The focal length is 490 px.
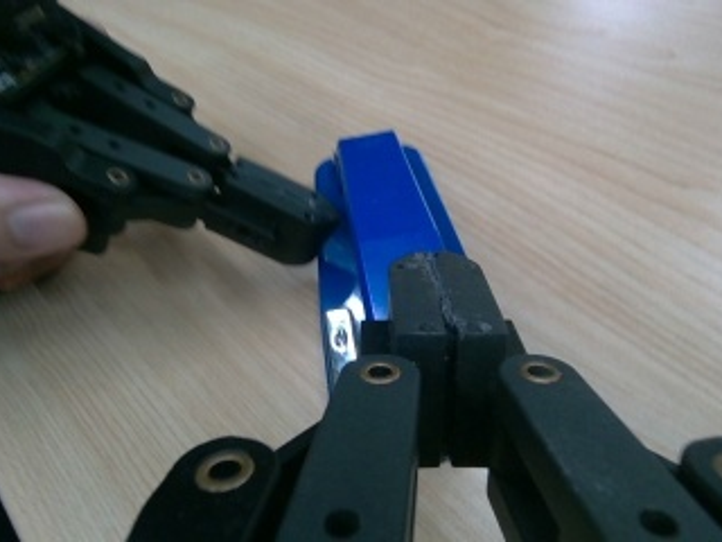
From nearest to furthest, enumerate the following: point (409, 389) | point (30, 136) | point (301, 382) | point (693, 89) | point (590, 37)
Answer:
1. point (409, 389)
2. point (30, 136)
3. point (301, 382)
4. point (693, 89)
5. point (590, 37)

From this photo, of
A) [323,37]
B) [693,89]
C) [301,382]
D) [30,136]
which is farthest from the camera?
[323,37]

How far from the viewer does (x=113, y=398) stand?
17.3 centimetres

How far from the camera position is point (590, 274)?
0.18 metres

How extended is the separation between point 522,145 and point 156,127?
15.6cm

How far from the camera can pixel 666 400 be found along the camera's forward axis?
14.6 cm

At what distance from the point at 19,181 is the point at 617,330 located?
0.18m

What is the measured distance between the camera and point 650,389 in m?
0.15

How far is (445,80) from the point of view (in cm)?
26.5

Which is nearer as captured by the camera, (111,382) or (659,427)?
(659,427)

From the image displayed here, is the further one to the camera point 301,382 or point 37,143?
point 301,382

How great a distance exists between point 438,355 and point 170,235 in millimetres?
172

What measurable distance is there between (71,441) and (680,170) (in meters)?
0.26

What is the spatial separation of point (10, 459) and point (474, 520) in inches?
5.83

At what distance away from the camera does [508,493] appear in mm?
69

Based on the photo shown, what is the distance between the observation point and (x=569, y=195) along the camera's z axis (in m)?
0.20

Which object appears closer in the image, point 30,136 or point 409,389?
point 409,389

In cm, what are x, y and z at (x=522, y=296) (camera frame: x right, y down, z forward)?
(5.9, 1.0, 17.6)

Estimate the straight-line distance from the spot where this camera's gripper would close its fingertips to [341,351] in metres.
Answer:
0.05

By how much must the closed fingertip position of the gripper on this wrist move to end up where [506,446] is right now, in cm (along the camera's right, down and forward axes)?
(0.5, 1.9, -4.1)

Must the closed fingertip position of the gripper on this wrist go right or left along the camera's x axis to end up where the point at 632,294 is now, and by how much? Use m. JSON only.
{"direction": "right", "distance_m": 0.082}

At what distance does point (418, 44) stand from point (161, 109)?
0.602 feet

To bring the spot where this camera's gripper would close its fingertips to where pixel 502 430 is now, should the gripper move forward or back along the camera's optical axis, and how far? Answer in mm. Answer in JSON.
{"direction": "back", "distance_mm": 40}

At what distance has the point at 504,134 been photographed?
0.763 feet

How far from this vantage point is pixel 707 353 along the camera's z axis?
0.15 meters

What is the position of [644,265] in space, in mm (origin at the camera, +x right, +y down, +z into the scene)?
(107, -2, 177)

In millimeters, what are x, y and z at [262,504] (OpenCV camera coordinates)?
(-10, 25, 53)
